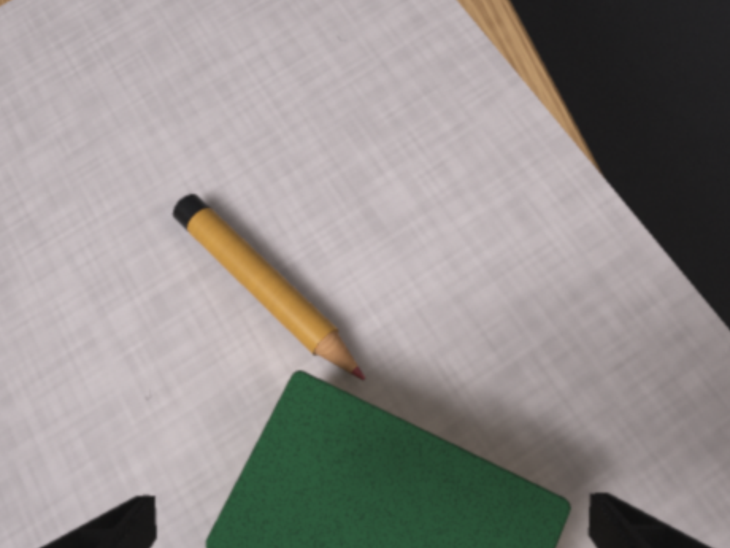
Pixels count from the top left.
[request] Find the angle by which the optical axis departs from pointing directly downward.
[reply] 20°
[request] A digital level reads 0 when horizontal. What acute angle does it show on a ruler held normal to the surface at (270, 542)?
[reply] 90°
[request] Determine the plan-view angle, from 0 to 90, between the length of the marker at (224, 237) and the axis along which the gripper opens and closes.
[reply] 45°
